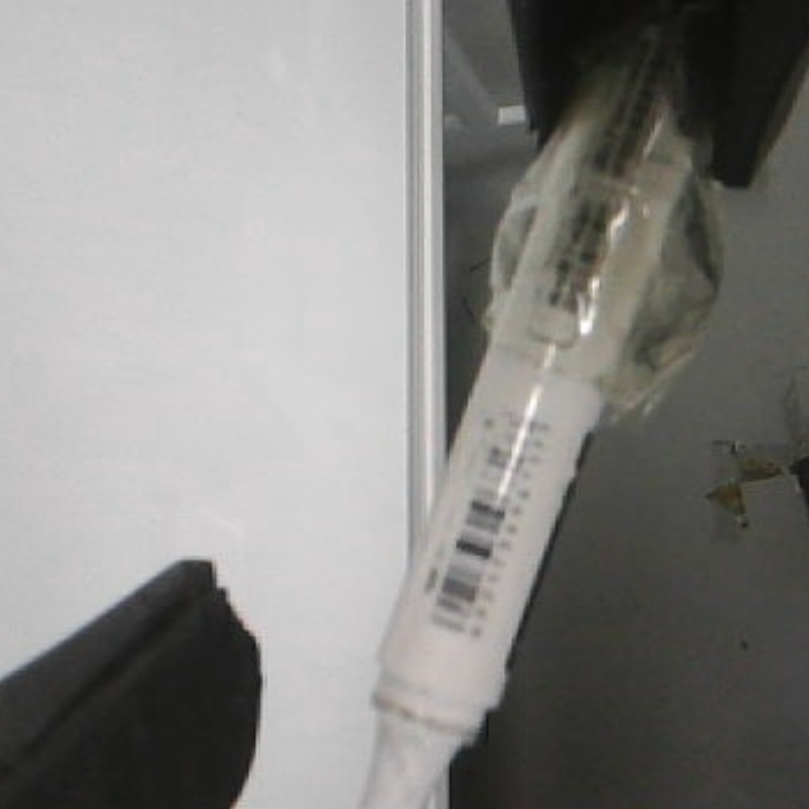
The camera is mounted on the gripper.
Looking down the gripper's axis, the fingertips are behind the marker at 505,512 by 2 centimeters.
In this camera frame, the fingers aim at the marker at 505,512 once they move up.
